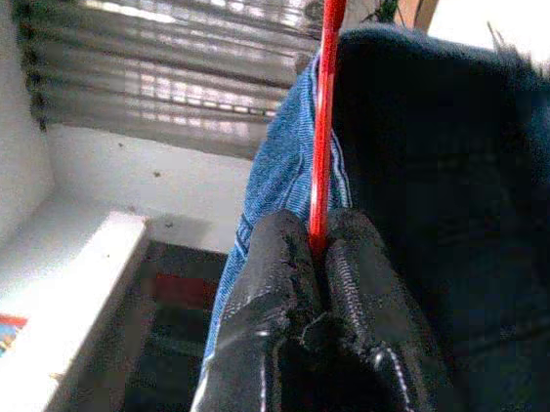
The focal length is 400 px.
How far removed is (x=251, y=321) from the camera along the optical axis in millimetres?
59

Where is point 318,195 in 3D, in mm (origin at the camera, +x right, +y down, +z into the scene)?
(9, -2, 82)

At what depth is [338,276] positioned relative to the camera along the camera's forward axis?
6.9cm

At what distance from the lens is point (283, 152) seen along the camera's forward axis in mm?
137

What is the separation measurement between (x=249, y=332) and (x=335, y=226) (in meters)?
0.033

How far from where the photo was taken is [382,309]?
0.201 ft

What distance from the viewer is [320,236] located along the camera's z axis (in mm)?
81

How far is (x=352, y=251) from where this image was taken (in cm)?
7.3

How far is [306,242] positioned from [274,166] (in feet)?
0.218

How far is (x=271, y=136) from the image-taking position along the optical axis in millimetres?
148

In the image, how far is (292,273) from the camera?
6.7cm

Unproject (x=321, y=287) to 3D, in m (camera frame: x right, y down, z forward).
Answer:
(0.009, 0.015, 0.074)

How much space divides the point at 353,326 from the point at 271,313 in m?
0.012

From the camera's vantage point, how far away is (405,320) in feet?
0.198

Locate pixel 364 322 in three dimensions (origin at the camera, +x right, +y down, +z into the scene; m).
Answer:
(0.014, 0.017, 0.059)
